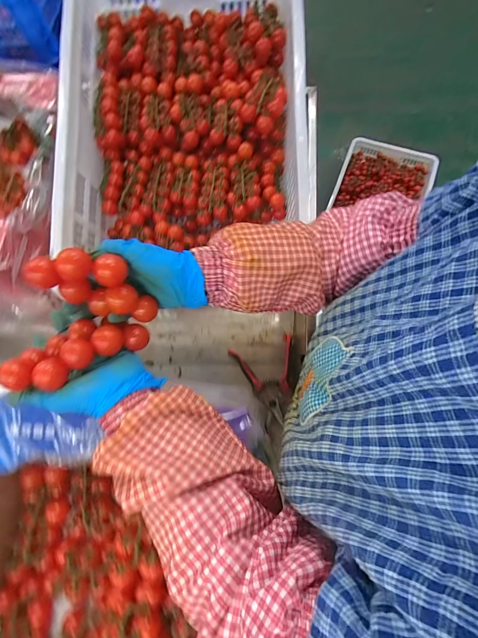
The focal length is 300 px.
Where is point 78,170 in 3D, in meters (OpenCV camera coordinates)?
(-0.285, -0.263, 0.535)

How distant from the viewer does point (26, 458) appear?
0.329m

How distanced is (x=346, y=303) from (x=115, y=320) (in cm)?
22.4

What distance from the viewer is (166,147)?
0.620 m

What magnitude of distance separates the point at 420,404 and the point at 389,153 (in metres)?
1.828

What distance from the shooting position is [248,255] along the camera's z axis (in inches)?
11.38

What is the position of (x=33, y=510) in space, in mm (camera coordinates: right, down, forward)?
(-257, 240, 372)

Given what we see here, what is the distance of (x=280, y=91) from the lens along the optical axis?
1.847ft

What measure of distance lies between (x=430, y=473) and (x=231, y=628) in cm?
17.0

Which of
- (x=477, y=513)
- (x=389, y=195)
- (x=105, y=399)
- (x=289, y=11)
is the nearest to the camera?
(x=477, y=513)

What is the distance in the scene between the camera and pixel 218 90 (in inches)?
23.91

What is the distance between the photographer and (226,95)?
0.593 metres

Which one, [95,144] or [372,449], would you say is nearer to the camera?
[372,449]

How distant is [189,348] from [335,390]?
409 millimetres

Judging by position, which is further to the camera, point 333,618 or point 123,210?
point 123,210

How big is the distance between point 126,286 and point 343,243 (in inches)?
8.85

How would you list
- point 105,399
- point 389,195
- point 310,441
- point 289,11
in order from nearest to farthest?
point 310,441
point 105,399
point 389,195
point 289,11

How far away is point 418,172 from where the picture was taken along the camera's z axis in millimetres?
1525

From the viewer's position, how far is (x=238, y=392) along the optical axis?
55.9 cm

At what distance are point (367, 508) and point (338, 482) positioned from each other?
0.027 m

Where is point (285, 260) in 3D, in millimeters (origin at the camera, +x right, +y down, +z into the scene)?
(46, -59, 305)

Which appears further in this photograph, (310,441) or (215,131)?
(215,131)

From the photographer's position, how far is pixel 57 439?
337 millimetres
